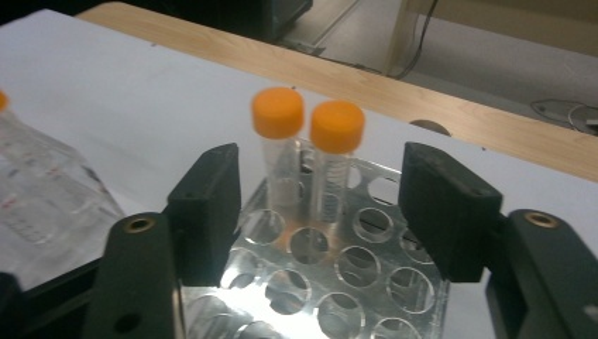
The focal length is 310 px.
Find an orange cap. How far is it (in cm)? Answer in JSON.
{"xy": [277, 105], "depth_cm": 11.7}
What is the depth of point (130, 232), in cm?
6.7
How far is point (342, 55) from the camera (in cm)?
171.3
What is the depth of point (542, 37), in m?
1.16
